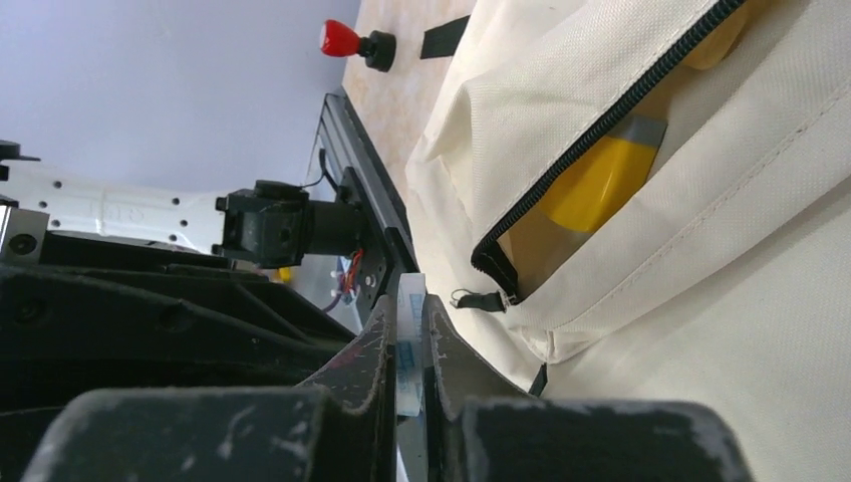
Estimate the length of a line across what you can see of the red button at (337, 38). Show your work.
Physical size ≈ 4.0 cm
Edges: (321, 38), (359, 38)
Size in the image = 359 - 321 = 38 px
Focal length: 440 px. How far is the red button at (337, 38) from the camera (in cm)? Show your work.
Depth = focal length · physical size / size in the image = 440 · 4.0 / 38 = 46.3 cm
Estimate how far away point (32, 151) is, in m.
0.62
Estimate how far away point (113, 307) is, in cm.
12.1
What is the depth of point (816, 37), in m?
0.11
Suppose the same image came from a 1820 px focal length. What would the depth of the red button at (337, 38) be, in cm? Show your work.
Depth = focal length · physical size / size in the image = 1820 · 4.0 / 38 = 191.6 cm
